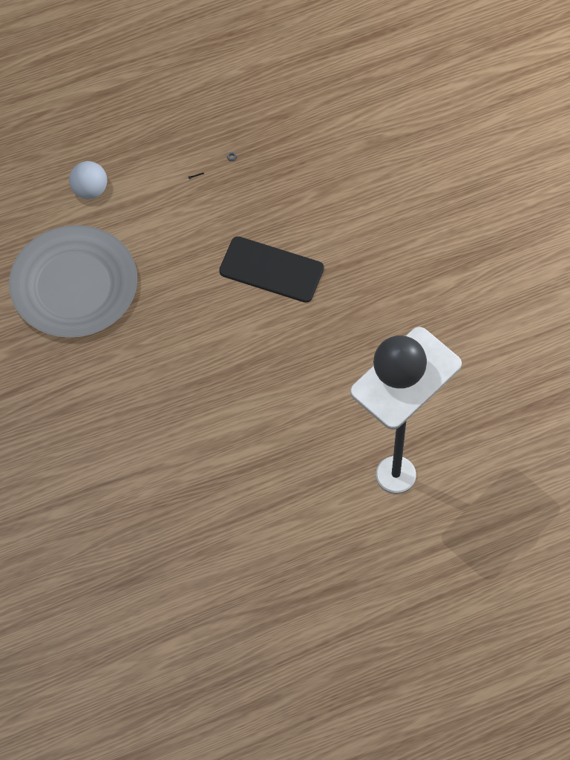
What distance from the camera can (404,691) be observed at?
2.703 metres

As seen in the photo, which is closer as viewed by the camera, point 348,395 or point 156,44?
point 348,395

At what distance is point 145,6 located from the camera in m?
3.207

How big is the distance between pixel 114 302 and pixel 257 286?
0.211m

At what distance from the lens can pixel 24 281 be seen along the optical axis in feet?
9.753

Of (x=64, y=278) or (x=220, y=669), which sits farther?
(x=64, y=278)

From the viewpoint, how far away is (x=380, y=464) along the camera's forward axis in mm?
2842

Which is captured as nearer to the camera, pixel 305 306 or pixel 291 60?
pixel 305 306

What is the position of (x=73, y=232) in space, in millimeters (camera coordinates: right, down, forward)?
(-314, -218, 3006)

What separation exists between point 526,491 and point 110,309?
2.153 feet

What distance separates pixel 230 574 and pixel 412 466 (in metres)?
0.299

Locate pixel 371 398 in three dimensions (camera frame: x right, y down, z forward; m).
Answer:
(0.109, 0.024, 2.549)

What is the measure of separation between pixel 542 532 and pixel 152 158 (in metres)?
0.828

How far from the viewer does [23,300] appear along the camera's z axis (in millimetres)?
2957

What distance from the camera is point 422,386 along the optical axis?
255.7 cm

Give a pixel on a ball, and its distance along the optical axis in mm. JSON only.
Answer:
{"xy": [400, 361], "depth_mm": 2501}

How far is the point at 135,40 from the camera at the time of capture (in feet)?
10.425

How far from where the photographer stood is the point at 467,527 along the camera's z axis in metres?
2.808
